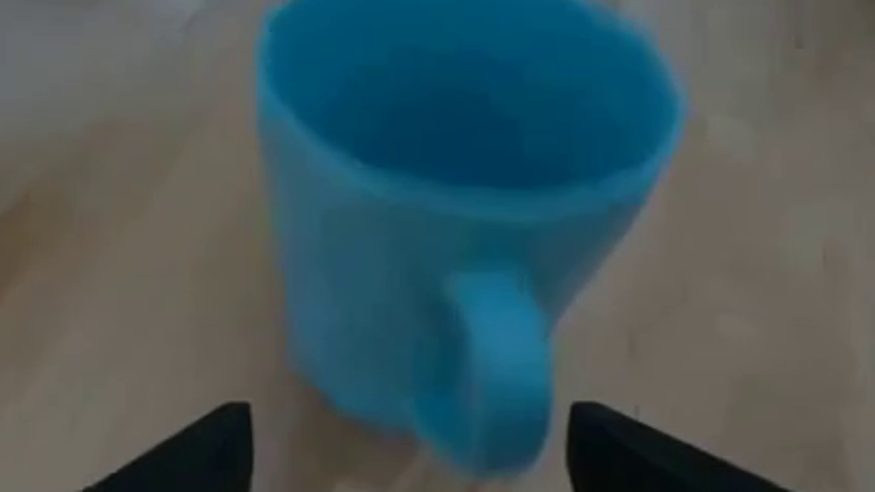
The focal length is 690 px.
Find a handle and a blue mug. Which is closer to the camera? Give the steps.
Handle: at (484, 410), depth: about 11.9 cm
Blue mug: at (473, 109), depth: about 18.5 cm
Compare the depths: 11.9 < 18.5
Answer: handle
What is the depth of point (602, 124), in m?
0.165
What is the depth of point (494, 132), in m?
0.187
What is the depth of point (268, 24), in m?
0.139
